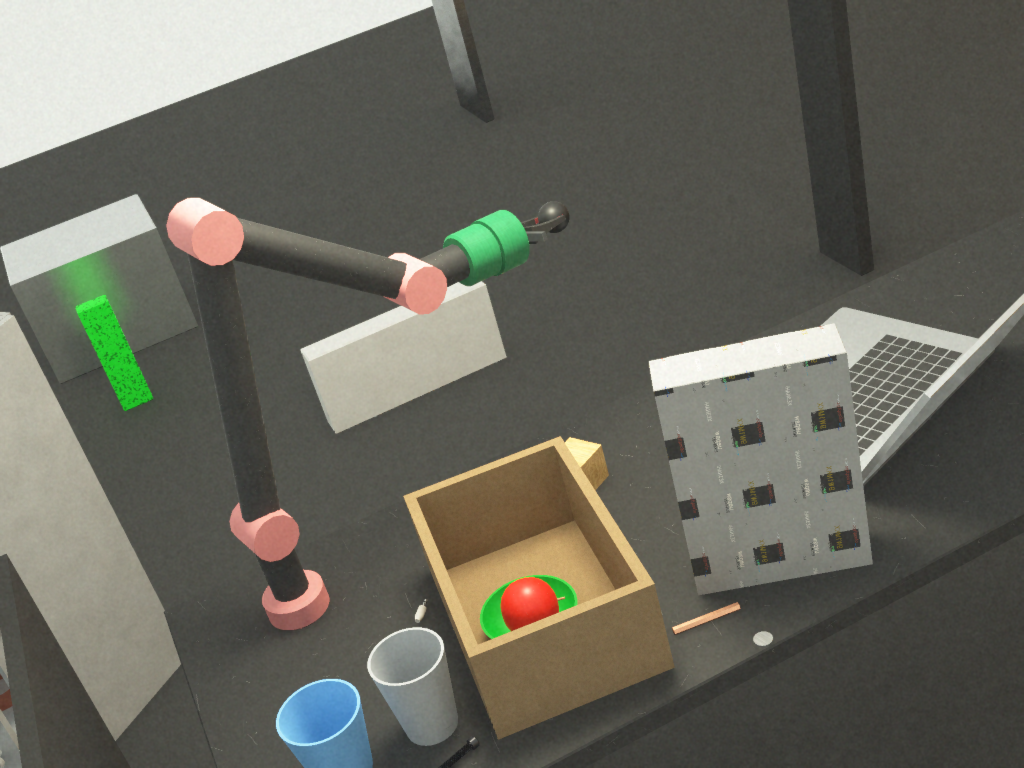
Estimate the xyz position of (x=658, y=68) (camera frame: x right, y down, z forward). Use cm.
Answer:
(50.1, -107.9, 456.7)

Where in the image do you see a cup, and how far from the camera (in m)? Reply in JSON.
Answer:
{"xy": [421, 696], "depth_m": 1.350}

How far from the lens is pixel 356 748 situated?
1350 mm

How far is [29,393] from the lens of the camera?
2.210 m

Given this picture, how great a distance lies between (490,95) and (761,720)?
10.097 ft

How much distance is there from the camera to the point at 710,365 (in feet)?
4.442

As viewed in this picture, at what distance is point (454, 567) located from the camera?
1.627 m

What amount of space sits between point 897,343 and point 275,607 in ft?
2.877

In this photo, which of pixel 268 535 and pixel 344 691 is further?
pixel 268 535

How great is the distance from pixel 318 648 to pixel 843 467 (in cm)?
63.9

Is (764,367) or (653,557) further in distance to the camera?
(653,557)

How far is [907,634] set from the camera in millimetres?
2201

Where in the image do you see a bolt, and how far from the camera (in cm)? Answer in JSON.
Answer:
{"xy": [461, 752], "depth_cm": 137.0}

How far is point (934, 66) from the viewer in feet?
13.259

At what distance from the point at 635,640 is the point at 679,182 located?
101.89 inches

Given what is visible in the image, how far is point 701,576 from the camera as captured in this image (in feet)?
4.836

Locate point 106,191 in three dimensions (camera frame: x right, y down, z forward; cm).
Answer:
(-147.4, -70.0, 485.6)

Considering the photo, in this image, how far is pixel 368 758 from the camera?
1379 mm

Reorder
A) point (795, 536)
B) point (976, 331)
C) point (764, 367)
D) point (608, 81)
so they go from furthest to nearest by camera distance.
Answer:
point (608, 81), point (976, 331), point (795, 536), point (764, 367)
